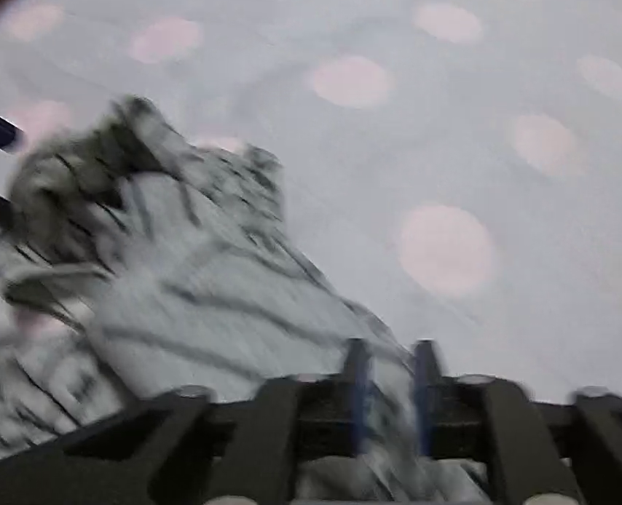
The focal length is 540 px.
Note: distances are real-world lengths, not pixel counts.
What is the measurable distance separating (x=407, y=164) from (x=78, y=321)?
0.260 metres

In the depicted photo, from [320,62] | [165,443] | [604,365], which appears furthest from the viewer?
[320,62]

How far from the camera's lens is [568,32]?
0.526 m

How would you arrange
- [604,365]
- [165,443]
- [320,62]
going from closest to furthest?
[165,443], [604,365], [320,62]

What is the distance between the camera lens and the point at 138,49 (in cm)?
48.4

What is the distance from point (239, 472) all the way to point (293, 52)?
0.461 meters

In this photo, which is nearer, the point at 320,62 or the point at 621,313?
the point at 621,313

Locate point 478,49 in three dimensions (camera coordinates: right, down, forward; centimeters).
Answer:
(15.9, -19.9, 49.4)

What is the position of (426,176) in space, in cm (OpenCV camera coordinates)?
(8.6, -5.7, 40.2)

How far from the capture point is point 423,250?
366 millimetres

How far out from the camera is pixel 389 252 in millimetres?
366

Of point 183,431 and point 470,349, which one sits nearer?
point 183,431

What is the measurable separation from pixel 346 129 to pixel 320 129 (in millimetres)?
20

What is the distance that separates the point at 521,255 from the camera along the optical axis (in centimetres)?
36.4

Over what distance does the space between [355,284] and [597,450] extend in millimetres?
282

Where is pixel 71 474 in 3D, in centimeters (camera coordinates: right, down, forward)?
(-3.4, 3.0, 6.6)

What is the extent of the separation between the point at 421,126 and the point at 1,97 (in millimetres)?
396

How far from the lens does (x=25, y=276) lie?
319 mm

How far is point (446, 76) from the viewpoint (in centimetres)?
46.8

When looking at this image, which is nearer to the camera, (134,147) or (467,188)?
(134,147)

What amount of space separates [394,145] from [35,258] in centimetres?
27.5

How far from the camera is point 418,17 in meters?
0.521

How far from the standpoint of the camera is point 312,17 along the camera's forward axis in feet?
1.687
